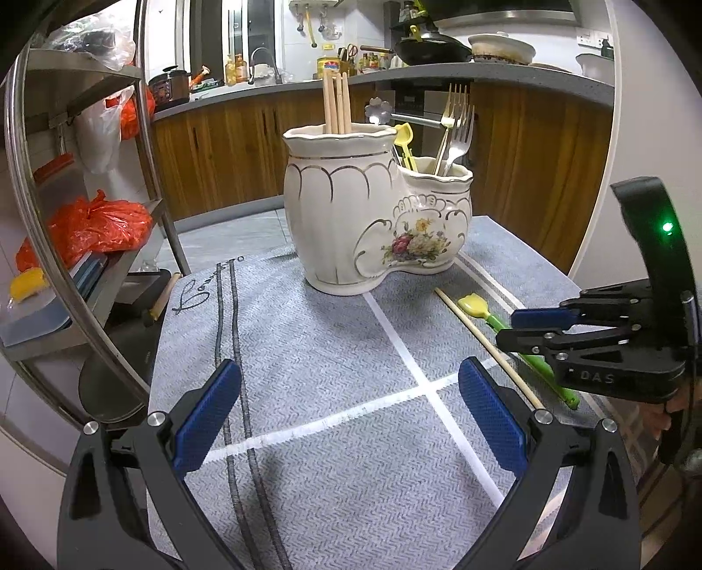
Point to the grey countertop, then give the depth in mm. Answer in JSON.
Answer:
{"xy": [438, 73], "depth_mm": 542}

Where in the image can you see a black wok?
[432, 49]

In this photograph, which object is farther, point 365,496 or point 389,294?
point 389,294

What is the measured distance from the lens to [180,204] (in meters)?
1.36

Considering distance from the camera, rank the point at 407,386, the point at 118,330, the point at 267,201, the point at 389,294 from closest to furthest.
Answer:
the point at 407,386 < the point at 389,294 < the point at 118,330 < the point at 267,201

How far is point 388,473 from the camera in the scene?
12.0cm

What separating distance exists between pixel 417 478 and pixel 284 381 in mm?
103

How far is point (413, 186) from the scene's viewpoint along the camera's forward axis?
204 millimetres

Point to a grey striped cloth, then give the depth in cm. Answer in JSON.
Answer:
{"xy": [329, 350], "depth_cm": 18.9}

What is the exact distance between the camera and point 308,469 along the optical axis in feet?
0.40

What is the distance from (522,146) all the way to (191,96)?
6.727ft

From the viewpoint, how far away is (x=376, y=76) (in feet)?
2.73

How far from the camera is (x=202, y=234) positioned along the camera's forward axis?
143.7 cm

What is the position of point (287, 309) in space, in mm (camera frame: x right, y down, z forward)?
(-51, 18, 222)

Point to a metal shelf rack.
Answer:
(109, 272)

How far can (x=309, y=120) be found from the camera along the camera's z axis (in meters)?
1.35

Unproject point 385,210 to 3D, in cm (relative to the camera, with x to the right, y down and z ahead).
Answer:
(2.7, -5.5, 18.5)

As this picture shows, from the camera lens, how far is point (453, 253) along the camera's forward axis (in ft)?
0.78

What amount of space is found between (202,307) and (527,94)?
0.68 meters

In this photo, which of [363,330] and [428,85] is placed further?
[428,85]

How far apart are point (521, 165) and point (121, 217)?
35.09 inches
